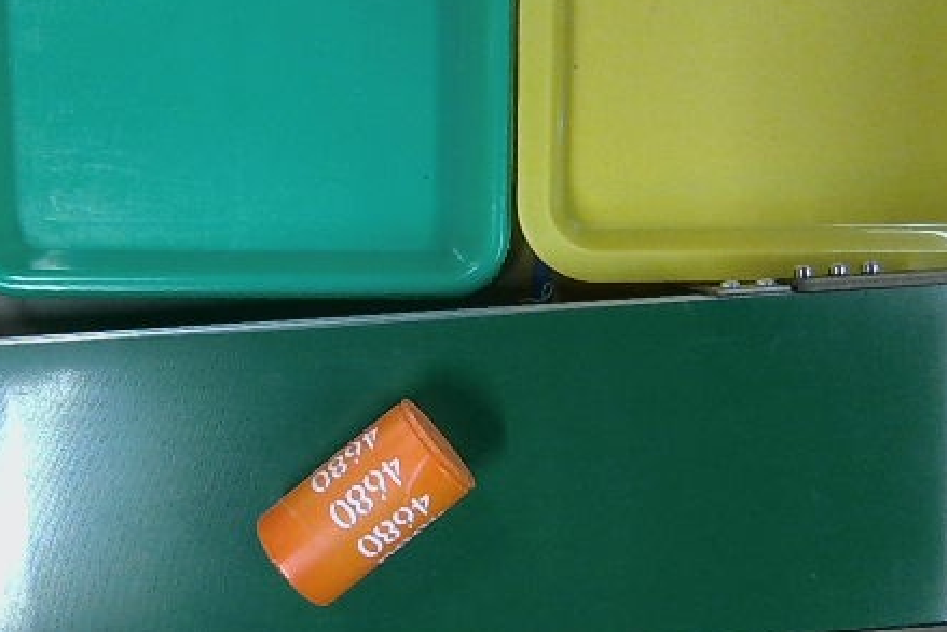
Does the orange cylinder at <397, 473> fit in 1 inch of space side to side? no
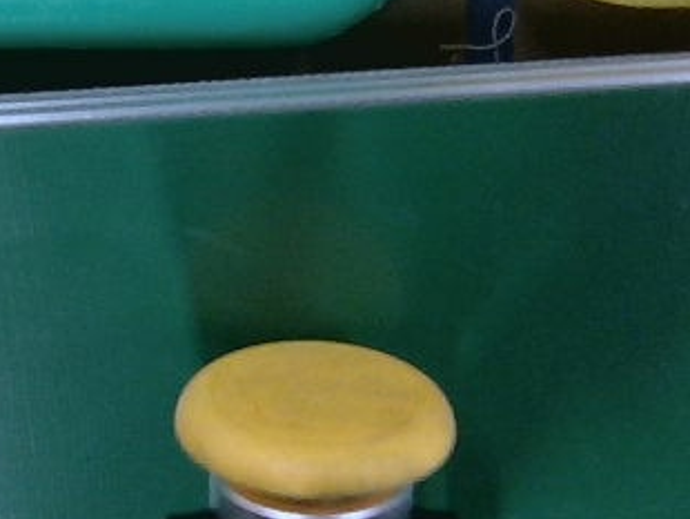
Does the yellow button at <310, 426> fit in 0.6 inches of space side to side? no
